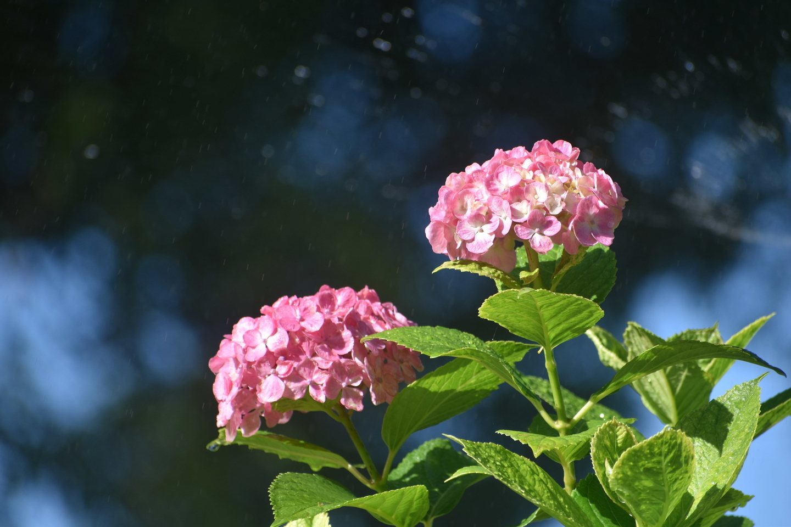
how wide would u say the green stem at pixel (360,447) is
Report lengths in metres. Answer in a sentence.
The real-world width of the green stem at pixel (360,447) is close to 0.007 metres.
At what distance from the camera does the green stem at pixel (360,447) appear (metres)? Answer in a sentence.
Relative to the camera, the green stem at pixel (360,447) sits at a depth of 0.717 metres.
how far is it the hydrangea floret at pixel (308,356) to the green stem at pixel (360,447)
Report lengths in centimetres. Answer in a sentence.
The distance from the hydrangea floret at pixel (308,356) to the green stem at pixel (360,447) is 9.4 centimetres.
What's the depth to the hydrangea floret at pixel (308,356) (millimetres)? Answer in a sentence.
In this image, the depth of the hydrangea floret at pixel (308,356) is roughly 673 millimetres.
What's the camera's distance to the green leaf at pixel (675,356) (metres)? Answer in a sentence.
The distance from the camera to the green leaf at pixel (675,356) is 0.588 metres.
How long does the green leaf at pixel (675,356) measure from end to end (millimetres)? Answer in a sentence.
Physically, the green leaf at pixel (675,356) is about 121 millimetres in length.
